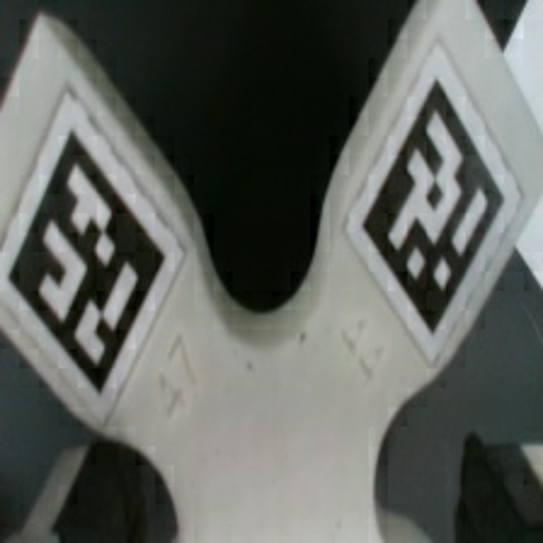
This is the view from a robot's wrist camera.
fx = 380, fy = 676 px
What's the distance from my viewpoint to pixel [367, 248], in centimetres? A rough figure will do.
7 centimetres.
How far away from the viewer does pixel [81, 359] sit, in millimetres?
Approximately 74 millimetres.
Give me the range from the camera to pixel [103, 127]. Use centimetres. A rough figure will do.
Roughly 7 centimetres from the viewpoint.
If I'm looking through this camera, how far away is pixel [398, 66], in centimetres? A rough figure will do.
7 centimetres.
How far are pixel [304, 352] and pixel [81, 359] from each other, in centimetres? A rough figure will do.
I get 4 centimetres.
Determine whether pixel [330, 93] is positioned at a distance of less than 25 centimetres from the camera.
Yes
